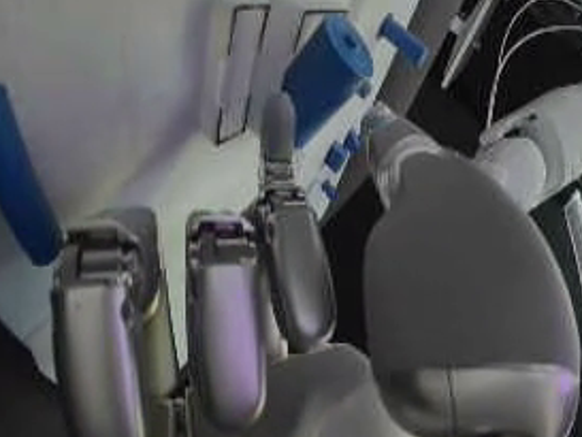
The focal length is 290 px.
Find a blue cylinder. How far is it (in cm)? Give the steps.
Position in the image: (337, 60)
Endpoints: (297, 58), (344, 104)
Span in the image = √((344 − 297)² + (104 − 58)²) = 66 px
True span ≈ 2.8 cm
Depth = focal length × true span ÷ span in the image = 290 × 2.8 ÷ 66 = 12.3 cm
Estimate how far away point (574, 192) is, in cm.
268.6
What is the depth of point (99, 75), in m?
0.071
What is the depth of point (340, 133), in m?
0.294
